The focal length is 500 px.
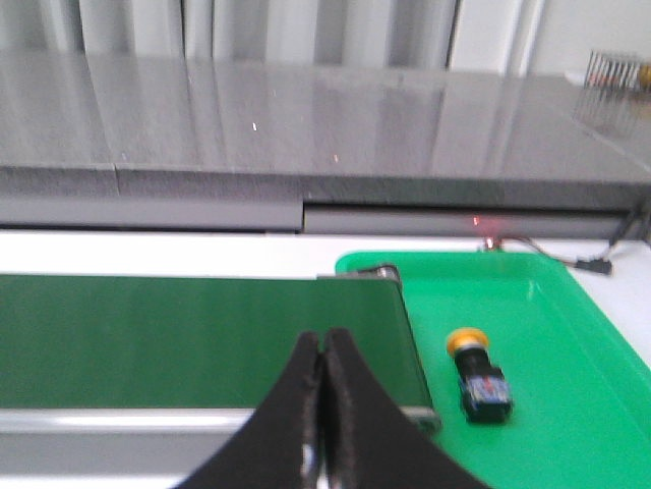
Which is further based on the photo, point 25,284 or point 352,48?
point 352,48

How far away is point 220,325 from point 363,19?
0.861 m

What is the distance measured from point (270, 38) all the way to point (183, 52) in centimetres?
18.7

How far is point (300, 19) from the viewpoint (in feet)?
3.425

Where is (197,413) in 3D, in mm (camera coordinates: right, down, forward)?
(-81, 117, 328)

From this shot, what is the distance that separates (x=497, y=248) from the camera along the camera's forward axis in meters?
0.631

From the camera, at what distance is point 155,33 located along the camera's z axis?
104.2 cm

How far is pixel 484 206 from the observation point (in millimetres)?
640

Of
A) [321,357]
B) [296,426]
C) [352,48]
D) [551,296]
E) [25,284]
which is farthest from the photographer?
[352,48]

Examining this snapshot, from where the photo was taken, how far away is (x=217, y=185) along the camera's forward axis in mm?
598

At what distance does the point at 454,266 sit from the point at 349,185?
0.509ft

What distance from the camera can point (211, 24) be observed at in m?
1.045

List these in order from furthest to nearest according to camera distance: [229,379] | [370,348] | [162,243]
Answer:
[162,243]
[370,348]
[229,379]

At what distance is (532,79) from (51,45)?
102.7 centimetres

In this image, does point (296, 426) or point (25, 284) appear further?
point (25, 284)

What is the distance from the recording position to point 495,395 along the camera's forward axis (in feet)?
1.301

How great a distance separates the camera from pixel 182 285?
0.441m

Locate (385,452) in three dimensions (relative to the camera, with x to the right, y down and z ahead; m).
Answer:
(0.008, 0.030, 0.068)

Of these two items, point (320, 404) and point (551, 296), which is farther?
point (551, 296)

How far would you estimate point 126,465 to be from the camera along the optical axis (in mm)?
366

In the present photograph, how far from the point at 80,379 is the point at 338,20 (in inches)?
36.86

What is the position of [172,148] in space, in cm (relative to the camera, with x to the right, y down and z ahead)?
(-19.1, -10.7, 64.0)

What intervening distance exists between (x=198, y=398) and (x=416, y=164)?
0.414 metres
